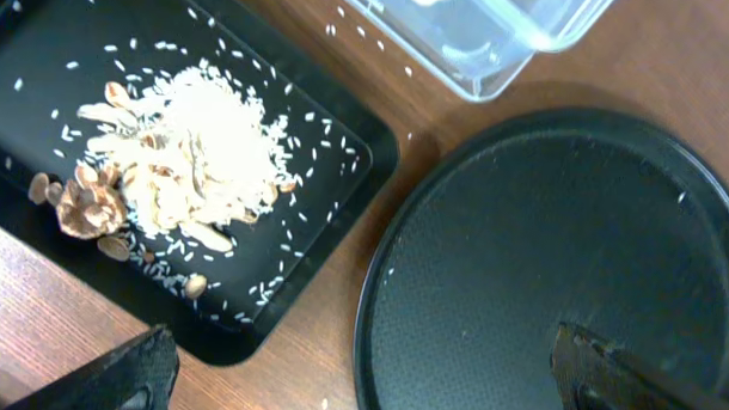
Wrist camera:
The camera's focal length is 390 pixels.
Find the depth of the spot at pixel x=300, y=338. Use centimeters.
That's 28.6 cm.
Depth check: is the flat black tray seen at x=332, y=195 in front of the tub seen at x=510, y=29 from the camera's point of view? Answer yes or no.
No
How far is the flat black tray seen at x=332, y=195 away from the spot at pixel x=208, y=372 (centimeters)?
15.4 cm
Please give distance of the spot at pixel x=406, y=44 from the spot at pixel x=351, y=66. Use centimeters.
Somewhere around 4.5 cm.
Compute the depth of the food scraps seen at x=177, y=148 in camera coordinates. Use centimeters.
Roughly 26.6 cm from the viewpoint.
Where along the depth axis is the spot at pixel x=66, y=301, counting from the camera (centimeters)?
That's 25.9 cm.
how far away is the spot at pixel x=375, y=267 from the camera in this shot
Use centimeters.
The spot at pixel x=375, y=267 sits about 27.8 cm away.
